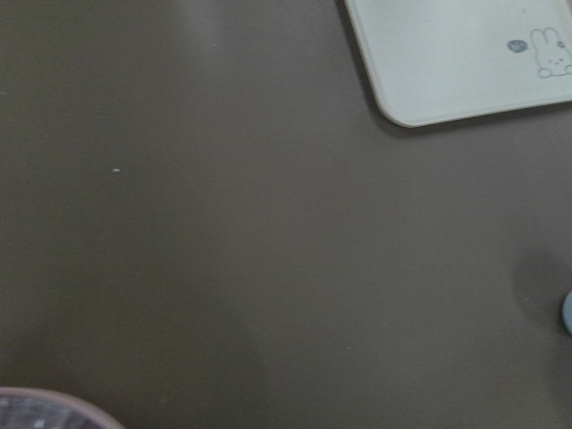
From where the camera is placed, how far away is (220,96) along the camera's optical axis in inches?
15.56

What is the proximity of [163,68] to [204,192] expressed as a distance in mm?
125

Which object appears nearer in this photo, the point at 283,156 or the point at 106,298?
the point at 106,298

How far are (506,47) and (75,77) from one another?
459 millimetres

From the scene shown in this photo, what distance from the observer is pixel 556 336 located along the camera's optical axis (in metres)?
0.417

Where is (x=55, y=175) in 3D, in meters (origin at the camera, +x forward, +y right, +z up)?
(0.352, -0.195, 0.035)

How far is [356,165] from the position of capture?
410mm

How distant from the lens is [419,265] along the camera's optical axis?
40.2 cm

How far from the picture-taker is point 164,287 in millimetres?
352

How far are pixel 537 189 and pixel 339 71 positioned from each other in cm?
24.9

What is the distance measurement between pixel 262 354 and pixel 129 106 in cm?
25.0

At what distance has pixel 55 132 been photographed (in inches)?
14.13

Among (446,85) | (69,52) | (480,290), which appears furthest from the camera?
(446,85)

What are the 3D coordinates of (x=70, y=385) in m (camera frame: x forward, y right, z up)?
(0.324, -0.169, -0.132)

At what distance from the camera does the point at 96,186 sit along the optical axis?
35.7 centimetres

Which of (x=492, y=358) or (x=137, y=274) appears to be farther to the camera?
(x=492, y=358)

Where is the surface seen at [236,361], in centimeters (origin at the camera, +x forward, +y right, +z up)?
(35.2, -4.2, -12.2)

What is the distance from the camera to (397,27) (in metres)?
0.451

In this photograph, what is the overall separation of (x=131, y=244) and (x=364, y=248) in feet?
0.687

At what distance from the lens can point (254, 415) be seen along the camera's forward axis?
0.346m

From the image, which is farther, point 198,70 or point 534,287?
point 534,287

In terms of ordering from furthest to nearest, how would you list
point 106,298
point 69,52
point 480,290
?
point 480,290
point 69,52
point 106,298

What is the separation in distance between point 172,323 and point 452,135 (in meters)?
0.335
